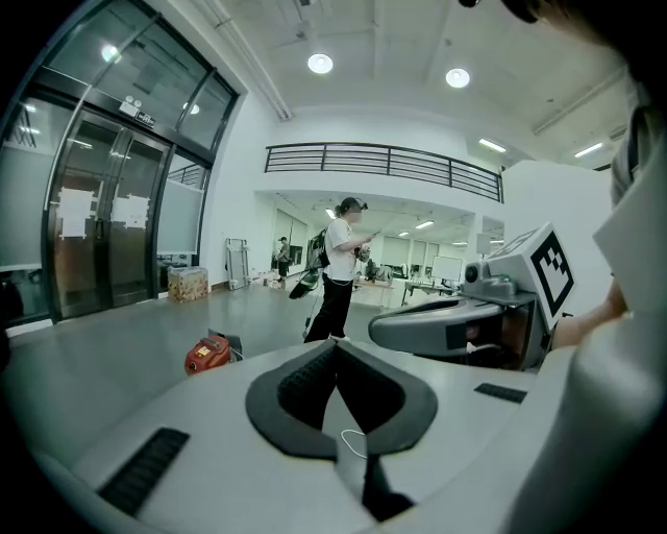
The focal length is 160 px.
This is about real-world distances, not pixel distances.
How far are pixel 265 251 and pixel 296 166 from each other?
8.454ft

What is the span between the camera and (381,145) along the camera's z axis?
3116mm

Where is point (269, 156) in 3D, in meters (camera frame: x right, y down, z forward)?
(-1.734, -2.882, 3.584)

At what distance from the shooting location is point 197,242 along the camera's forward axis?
253.7 cm

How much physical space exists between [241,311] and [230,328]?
1.777 ft

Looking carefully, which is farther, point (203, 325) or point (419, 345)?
point (203, 325)

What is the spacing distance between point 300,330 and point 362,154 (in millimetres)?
3839

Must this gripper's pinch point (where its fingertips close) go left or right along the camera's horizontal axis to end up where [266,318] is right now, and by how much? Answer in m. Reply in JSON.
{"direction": "left", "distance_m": 1.007}

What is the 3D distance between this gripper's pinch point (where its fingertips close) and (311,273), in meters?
1.533

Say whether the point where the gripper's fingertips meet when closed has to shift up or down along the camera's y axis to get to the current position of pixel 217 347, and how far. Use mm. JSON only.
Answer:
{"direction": "down", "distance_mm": 438}

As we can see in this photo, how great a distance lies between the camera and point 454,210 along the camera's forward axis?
293.2 centimetres

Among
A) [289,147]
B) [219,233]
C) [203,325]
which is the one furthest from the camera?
[289,147]

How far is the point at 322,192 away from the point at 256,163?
1.922 metres

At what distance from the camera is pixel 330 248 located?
1.560 metres

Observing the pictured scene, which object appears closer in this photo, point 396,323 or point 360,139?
point 396,323

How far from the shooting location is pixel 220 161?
7.831 ft

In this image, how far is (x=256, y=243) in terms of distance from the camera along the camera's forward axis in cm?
406.4

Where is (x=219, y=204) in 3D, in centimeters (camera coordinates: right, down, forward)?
(-227.2, -117.2, 261.3)

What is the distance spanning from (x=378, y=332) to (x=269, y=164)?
476.3cm

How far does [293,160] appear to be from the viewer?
3510 millimetres

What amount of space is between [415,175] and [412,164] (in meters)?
0.295

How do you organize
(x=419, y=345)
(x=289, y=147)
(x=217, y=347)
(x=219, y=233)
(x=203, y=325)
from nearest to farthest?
(x=419, y=345) < (x=217, y=347) < (x=203, y=325) < (x=219, y=233) < (x=289, y=147)

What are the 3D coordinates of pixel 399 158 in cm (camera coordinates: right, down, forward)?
(152.7, -246.3, 309.6)

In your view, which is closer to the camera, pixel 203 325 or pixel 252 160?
pixel 203 325

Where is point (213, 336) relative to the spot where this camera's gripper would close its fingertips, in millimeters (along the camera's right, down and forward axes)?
(-802, 424, 721)

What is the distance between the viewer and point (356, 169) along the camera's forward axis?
3296 mm

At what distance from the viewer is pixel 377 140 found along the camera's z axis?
3.179 meters
